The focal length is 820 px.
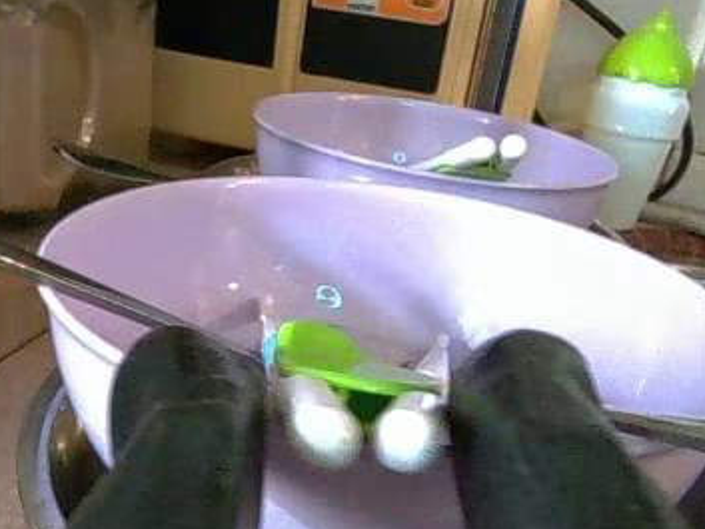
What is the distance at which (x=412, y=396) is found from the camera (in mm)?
101

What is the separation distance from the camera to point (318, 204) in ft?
0.761

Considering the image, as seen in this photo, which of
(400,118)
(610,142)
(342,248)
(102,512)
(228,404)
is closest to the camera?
(102,512)

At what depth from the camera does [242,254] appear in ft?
0.748

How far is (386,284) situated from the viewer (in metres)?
0.229

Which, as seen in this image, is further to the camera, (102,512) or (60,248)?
(60,248)

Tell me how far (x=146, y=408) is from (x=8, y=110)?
0.263 meters

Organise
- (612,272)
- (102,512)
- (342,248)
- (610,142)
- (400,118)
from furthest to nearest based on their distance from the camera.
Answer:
(610,142), (400,118), (342,248), (612,272), (102,512)

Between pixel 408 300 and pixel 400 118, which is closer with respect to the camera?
pixel 408 300

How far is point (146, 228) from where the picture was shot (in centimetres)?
21.0

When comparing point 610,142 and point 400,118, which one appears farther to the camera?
point 610,142

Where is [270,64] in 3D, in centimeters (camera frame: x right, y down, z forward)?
(-4.2, -10.1, 41.9)

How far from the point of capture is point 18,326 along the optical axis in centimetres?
26.5

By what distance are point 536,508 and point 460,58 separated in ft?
1.154

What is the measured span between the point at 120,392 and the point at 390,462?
3.3 centimetres

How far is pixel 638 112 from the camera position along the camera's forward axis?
0.441 meters

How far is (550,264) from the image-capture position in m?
0.218

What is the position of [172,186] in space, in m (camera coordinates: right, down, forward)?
(-0.049, -0.021, 0.220)

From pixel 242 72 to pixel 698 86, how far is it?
0.295 meters

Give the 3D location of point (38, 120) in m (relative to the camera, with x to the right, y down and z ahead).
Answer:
(-0.124, -0.057, 0.317)

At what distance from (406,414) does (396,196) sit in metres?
0.147

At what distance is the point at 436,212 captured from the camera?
23.2cm

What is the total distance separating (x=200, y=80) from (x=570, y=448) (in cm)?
38.7
